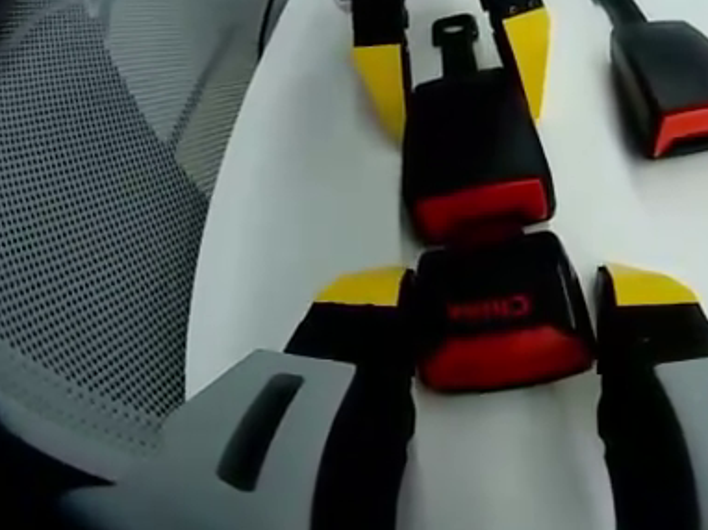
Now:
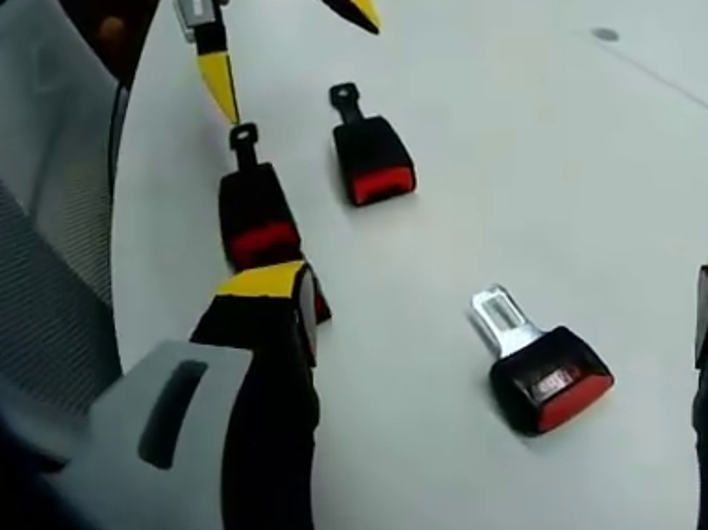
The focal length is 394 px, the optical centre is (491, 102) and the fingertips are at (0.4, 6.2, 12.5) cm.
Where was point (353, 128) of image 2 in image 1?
[640, 35]
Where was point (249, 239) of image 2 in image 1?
[447, 202]
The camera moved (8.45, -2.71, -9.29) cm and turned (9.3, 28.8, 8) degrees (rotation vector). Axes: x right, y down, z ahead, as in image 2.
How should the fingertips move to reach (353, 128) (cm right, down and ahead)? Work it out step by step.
In image 1: (640, 35)
Lens distortion: too large to triangulate
Depth ≈ 29.4 cm
Right of the camera ≈ -10.8 cm
Down from the camera ≈ 2.1 cm
From the fingertips = (right, down, depth) − fingertips = (-10.8, 2.1, 29.4) − (0.4, 6.2, 12.5) = (-11.2, -4.1, 16.9) cm
Would the fingertips close on that exact spot? no
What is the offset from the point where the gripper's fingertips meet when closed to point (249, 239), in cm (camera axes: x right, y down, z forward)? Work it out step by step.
In image 1: (447, 202)
Lens distortion: too large to triangulate
Depth ≈ 19.6 cm
Right of the camera ≈ -14.7 cm
Down from the camera ≈ 8.4 cm
From the fingertips = (right, down, depth) − fingertips = (-14.7, 8.4, 19.6) − (0.4, 6.2, 12.5) = (-15.1, 2.2, 7.1) cm
Would the fingertips close on that exact spot? no
